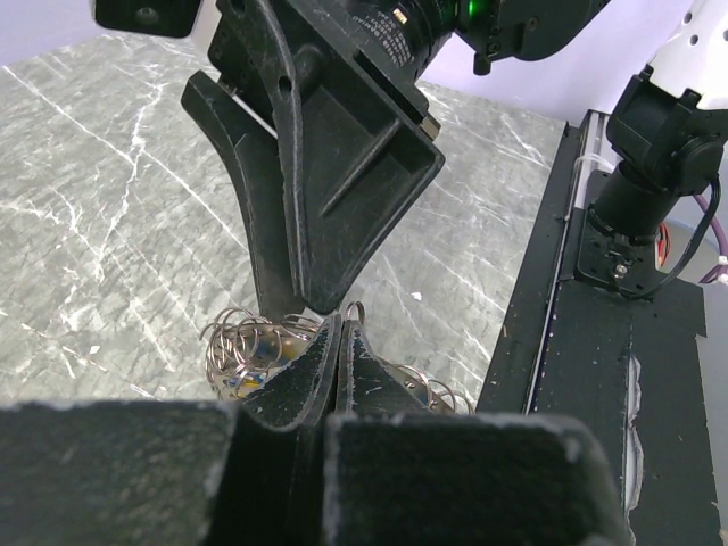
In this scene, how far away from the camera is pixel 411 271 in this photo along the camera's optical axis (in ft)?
1.29

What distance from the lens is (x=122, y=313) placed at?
0.33 metres

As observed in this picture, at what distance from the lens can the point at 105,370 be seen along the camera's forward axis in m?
0.30

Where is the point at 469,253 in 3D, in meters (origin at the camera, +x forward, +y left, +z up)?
(0.418, -0.100, 0.021)

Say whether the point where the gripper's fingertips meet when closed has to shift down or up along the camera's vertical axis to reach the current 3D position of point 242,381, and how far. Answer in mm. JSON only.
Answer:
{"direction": "down", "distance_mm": 52}

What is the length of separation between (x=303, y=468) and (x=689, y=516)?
320 mm

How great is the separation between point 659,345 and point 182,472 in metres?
0.41

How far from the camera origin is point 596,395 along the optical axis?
0.32 m

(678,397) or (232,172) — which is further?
(678,397)

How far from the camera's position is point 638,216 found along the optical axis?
1.362 feet

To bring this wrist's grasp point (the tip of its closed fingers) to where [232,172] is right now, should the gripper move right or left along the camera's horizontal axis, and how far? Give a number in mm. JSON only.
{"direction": "left", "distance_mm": 52}

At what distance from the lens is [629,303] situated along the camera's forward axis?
0.39 meters

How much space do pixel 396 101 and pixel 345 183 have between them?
0.04 m

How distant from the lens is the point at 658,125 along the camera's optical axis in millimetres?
353

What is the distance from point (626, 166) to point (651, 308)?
132 mm

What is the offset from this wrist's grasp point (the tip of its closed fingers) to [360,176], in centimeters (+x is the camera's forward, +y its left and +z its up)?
(1.8, -0.5, 5.5)

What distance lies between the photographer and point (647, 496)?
27.1 centimetres

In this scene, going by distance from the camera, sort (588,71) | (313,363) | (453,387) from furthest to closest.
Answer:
(588,71) > (453,387) > (313,363)

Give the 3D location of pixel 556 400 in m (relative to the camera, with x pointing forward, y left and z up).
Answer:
(0.314, -0.138, -0.089)

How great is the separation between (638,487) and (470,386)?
0.12 meters

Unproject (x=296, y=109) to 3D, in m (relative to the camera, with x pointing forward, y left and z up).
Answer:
(0.154, 0.023, 0.058)

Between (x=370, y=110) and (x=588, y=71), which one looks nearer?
(x=370, y=110)

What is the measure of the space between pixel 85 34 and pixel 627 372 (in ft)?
2.74

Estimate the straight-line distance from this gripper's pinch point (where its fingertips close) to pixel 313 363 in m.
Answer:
0.05

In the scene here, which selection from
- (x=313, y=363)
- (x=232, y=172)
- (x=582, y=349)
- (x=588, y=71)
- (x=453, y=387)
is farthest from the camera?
(x=588, y=71)

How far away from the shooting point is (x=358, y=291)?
370 mm
